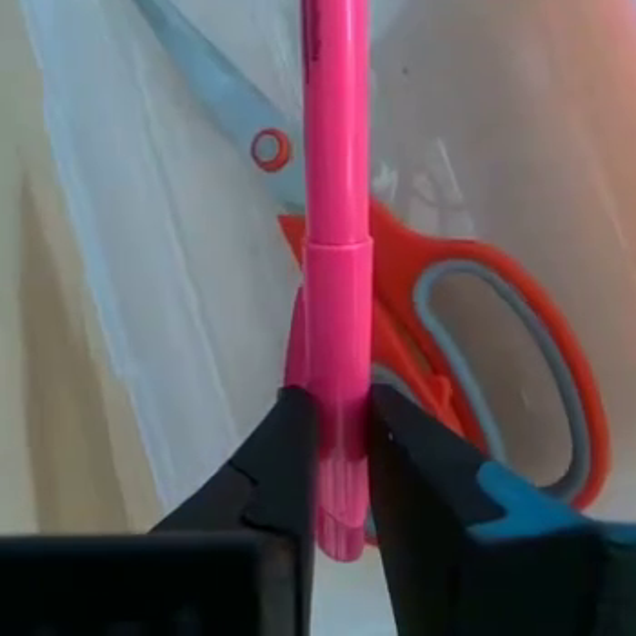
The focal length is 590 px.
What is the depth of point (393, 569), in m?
0.085
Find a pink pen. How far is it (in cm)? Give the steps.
Pixel: (335, 148)
Edge pixels: (304, 271), (371, 271)
Span in the image = 371 − 304 = 67 px
True span ≈ 1.1 cm
Distance from the camera = focal length × true span ÷ span in the image = 590 × 1.1 ÷ 67 = 9.7 cm
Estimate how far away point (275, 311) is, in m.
0.164
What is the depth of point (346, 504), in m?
0.102
